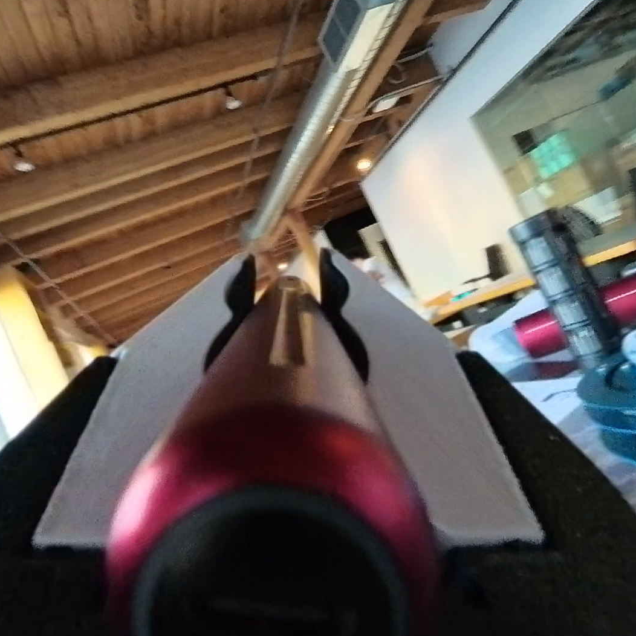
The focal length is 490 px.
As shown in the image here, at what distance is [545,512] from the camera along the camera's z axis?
6.8cm

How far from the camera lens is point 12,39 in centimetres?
296.4

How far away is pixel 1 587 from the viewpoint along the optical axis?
0.057 metres

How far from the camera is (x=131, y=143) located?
4.721m

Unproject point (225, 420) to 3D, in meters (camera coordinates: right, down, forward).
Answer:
(-0.010, 0.010, 0.050)

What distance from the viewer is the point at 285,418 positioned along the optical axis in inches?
1.97

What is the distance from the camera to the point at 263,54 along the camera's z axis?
3.966 m

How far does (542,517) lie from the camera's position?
68mm

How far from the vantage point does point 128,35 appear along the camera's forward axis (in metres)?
3.392

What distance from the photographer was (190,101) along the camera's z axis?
14.879 ft
